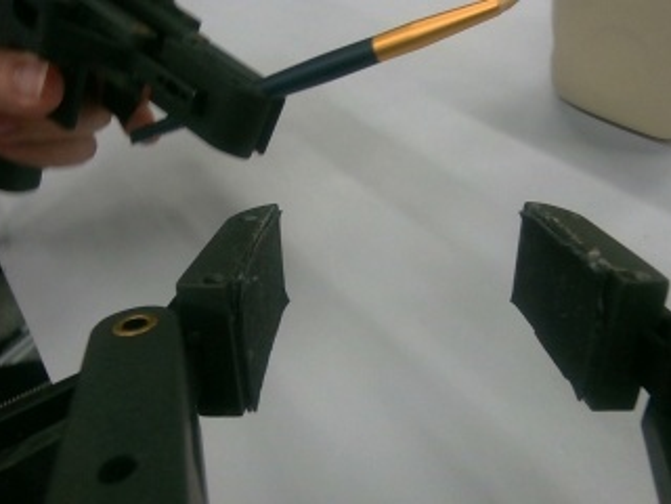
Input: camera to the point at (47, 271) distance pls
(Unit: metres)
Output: It's 0.293 metres away.
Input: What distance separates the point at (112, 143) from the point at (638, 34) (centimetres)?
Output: I get 33.3 centimetres.
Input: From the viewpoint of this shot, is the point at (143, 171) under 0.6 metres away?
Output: yes
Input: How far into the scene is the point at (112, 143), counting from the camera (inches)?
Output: About 13.6 inches from the camera.
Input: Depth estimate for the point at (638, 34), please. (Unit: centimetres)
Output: It's roughly 16.6 centimetres from the lens.
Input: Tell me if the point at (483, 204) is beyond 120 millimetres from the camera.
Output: yes
